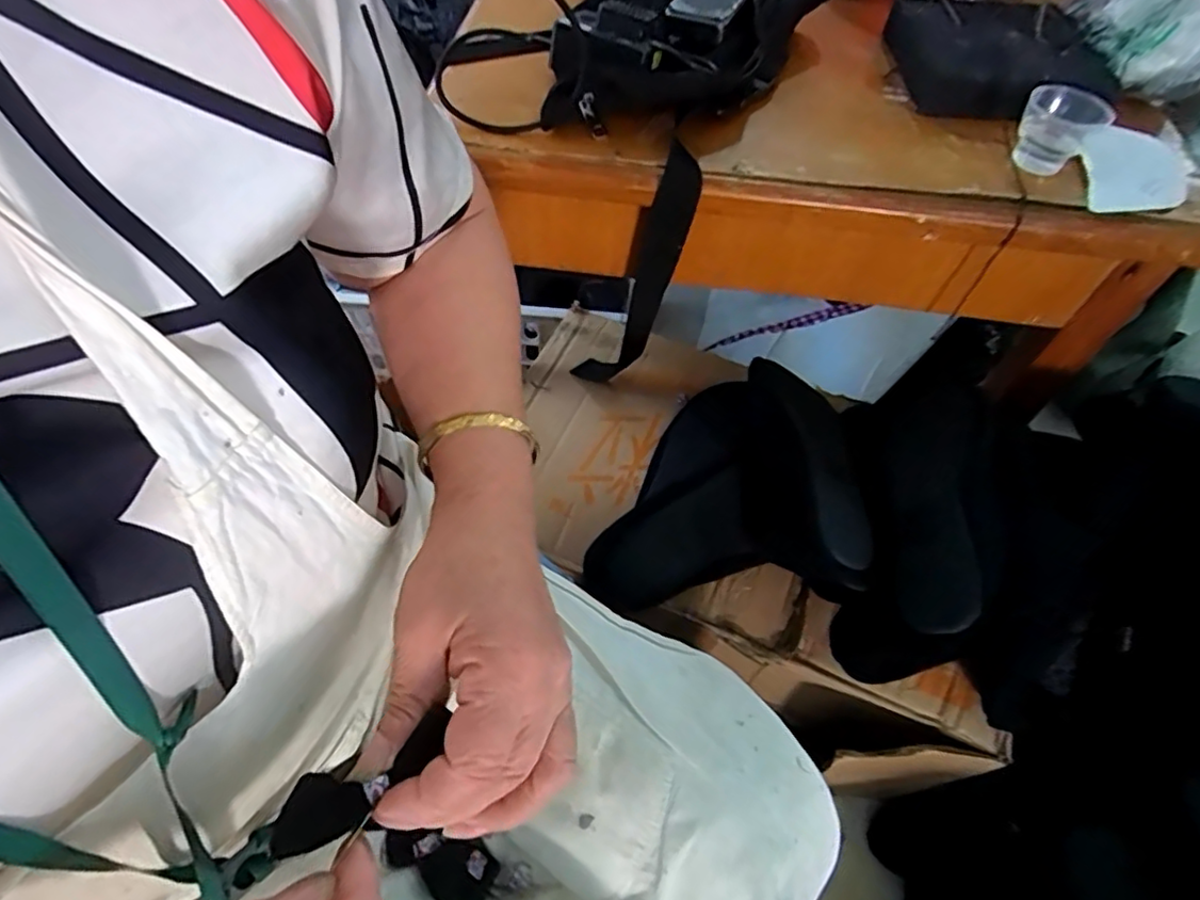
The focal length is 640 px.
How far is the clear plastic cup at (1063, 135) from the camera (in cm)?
46.7
